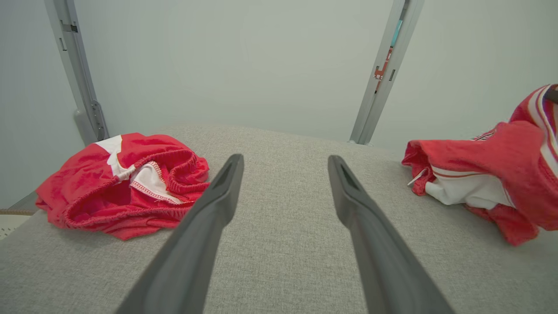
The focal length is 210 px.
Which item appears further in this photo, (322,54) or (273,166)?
(322,54)

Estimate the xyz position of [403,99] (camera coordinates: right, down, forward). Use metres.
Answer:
(0.402, -0.167, 0.676)

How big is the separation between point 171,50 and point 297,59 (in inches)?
16.00

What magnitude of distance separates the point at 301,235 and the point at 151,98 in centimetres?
76.7

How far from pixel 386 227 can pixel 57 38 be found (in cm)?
88.7

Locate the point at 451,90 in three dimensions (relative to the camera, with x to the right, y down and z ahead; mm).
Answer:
(541, -191, 647)

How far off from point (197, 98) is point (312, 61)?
40.7 cm

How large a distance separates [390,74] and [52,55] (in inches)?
38.44

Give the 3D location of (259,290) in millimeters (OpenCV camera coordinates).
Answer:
(-17, 121, 182)

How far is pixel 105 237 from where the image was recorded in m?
0.205

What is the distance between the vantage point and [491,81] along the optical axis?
0.621 m

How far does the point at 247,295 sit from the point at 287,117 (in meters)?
0.618

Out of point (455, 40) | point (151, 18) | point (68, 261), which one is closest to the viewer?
point (68, 261)

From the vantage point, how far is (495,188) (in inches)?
9.61

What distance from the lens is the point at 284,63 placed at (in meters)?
0.659

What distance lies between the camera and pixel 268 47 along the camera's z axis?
642 mm

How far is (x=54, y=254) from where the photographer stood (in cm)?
18.4

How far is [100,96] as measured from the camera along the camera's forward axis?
0.771m

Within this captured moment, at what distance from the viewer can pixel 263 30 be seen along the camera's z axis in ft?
2.035

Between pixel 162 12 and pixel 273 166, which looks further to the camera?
pixel 162 12

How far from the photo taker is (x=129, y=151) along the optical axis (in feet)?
0.871

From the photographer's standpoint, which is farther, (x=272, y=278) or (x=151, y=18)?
(x=151, y=18)

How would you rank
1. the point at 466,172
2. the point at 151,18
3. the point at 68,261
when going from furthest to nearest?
the point at 151,18
the point at 466,172
the point at 68,261
